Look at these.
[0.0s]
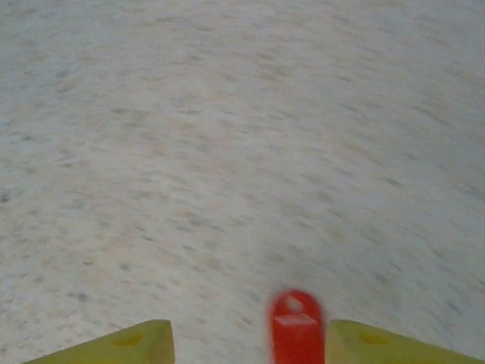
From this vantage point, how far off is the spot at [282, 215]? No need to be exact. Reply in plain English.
The spot at [282, 215] sits 7 in from the camera.
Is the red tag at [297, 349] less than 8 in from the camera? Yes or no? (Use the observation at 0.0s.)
Yes
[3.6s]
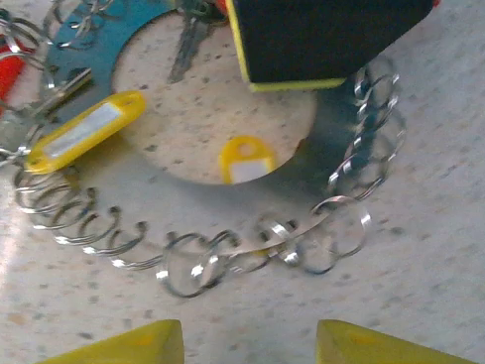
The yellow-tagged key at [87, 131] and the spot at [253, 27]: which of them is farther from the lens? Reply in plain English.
Between the yellow-tagged key at [87, 131] and the spot at [253, 27], the more distant from the lens is the yellow-tagged key at [87, 131].
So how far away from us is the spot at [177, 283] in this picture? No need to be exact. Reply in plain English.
Judging by eye, the spot at [177, 283] is 6 in from the camera.
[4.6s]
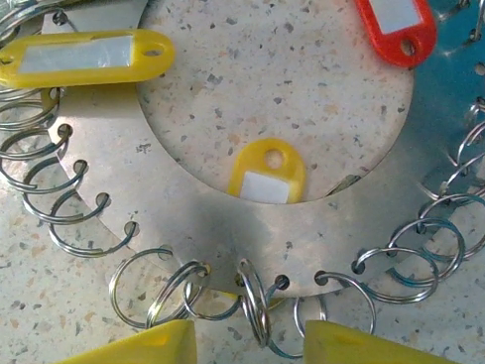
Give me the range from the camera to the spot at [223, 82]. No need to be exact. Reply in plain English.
Relative to the camera, the spot at [223, 82] sits at a depth of 5 in.
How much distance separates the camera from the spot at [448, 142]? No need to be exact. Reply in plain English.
Judging by eye, the spot at [448, 142] is 5 in from the camera.
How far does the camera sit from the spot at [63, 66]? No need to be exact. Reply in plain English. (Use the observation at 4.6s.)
The spot at [63, 66] sits 4 in from the camera.
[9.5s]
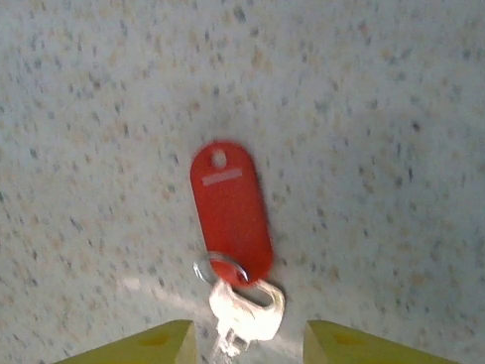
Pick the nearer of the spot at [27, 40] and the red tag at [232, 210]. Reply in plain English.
Comparing the spot at [27, 40] and the red tag at [232, 210], the smaller distance from the camera belongs to the red tag at [232, 210].
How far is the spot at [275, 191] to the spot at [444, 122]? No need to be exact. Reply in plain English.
In the real scene, the spot at [275, 191] and the spot at [444, 122] are separated by 2 in, point to point.
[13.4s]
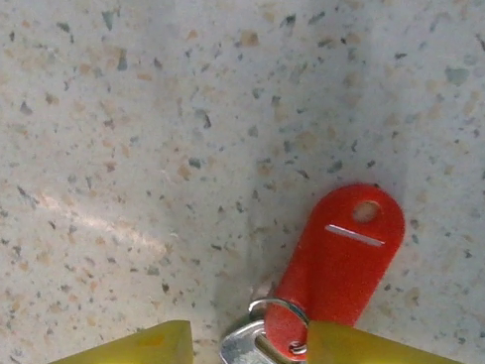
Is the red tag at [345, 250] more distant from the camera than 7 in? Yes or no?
No
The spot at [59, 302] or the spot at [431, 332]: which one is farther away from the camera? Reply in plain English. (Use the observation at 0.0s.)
Between the spot at [59, 302] and the spot at [431, 332], the object deeper in the scene is the spot at [59, 302].
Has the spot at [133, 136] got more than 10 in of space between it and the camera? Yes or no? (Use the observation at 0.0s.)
No
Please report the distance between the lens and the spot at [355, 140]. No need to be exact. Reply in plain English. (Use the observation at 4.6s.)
From the lens, the spot at [355, 140] is about 5 in away.
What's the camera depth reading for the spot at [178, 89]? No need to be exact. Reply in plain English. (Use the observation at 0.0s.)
Judging by eye, the spot at [178, 89] is 7 in from the camera.
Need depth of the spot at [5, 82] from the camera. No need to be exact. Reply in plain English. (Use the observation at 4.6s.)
The z-distance from the camera to the spot at [5, 82] is 4 in.
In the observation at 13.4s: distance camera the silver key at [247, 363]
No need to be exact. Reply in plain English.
The range from the camera to the silver key at [247, 363] is 4 in.
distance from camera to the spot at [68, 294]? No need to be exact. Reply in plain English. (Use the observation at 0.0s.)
The spot at [68, 294] lies at roughly 7 in from the camera.
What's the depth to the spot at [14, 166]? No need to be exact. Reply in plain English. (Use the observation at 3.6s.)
The spot at [14, 166] has a depth from the camera of 6 in.
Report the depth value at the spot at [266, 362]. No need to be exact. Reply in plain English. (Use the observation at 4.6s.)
The spot at [266, 362] is at a depth of 4 in.
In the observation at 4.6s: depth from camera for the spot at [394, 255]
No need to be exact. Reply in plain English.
From the lens, the spot at [394, 255] is about 5 in away.
